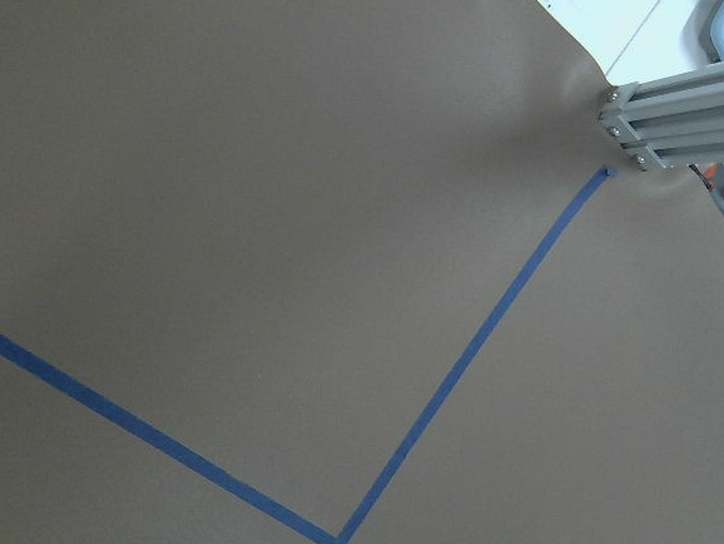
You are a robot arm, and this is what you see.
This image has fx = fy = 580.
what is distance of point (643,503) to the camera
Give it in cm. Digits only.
50.5
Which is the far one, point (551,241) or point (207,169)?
point (551,241)
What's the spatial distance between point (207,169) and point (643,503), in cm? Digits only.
45.4
